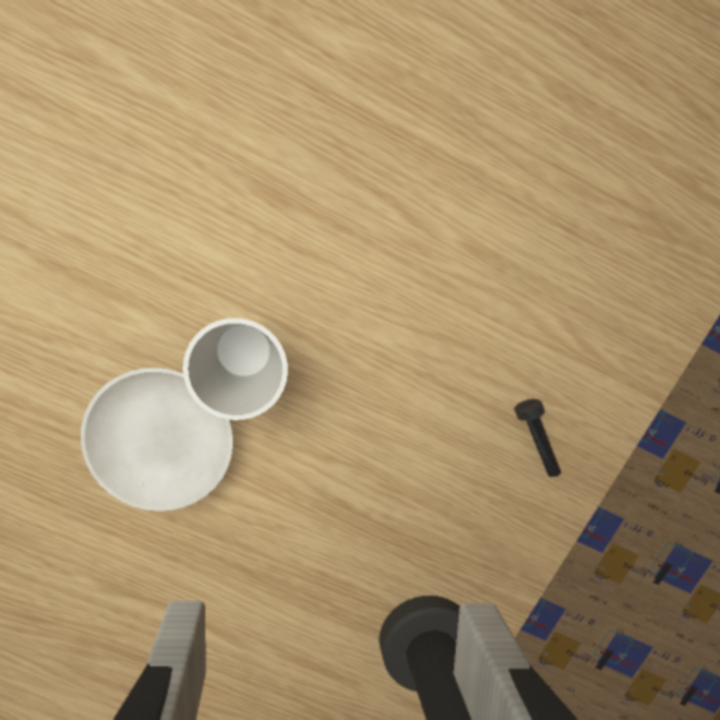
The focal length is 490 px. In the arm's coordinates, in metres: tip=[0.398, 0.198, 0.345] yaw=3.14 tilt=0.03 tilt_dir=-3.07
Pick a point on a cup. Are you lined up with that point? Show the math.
Cup: at (234, 369)
Spot straight below the gripper: (292, 361)
Gap right in the image ≈ -0.048 m
Gap up in the image ≈ -0.007 m
Image right, in the arm's axes = (cos(yaw), sin(yaw)) = (cos(3.14), sin(3.14)) = (-1.000, 0.002)
Image up, in the arm's axes = (-sin(yaw), cos(yaw)) = (-0.002, -1.000)
Move = gap right × image right + gap up × image up = -0.048 × (-1.000, 0.002) + (-0.007) × (-0.002, -1.000) = (0.048, 0.007) m
Target = tip + move = (0.398, 0.198) + (0.048, 0.007) = (0.446, 0.205) m
Distance to move = √(0.048² + 0.007²) = 0.049 m
Lined up (within 0.02 m)? 0.049 ≥ 0.02, so no
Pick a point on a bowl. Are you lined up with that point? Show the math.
Bowl: at (153, 441)
Spot straight below the gripper: (292, 361)
Gap right in the image ≈ -0.117 m
Gap up in the image ≈ -0.070 m
Image right, in the arm's axes = (cos(yaw), sin(yaw)) = (cos(3.14), sin(3.14)) = (-1.000, 0.002)
Image up, in the arm's axes = (-sin(yaw), cos(yaw)) = (-0.002, -1.000)
Move = gap right × image right + gap up × image up = -0.117 × (-1.000, 0.002) + (-0.070) × (-0.002, -1.000) = (0.117, 0.070) m
Target = tip + move = (0.398, 0.198) + (0.117, 0.070) = (0.515, 0.268) m
Distance to move = √(0.117² + 0.070²) = 0.136 m
Lined up (within 0.02 m)? 0.136 ≥ 0.02, so no
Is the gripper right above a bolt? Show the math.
Bolt: at (539, 432)
Spot straight below the gripper: (292, 361)
Gap right in the image ≈ 0.208 m
Gap up in the image ≈ -0.056 m
Image right, in the arm's axes = (cos(yaw), sin(yaw)) = (cos(3.14), sin(3.14)) = (-1.000, 0.002)
Image up, in the arm's axes = (-sin(yaw), cos(yaw)) = (-0.002, -1.000)
Move = gap right × image right + gap up × image up = 0.208 × (-1.000, 0.002) + (-0.056) × (-0.002, -1.000) = (-0.208, 0.056) m
Target = tip + move = (0.398, 0.198) + (-0.208, 0.056) = (0.190, 0.254) m
Distance to move = √((-0.208)² + 0.056²) = 0.215 m
Lined up (within 0.02 m)? 0.215 ≥ 0.02, so no
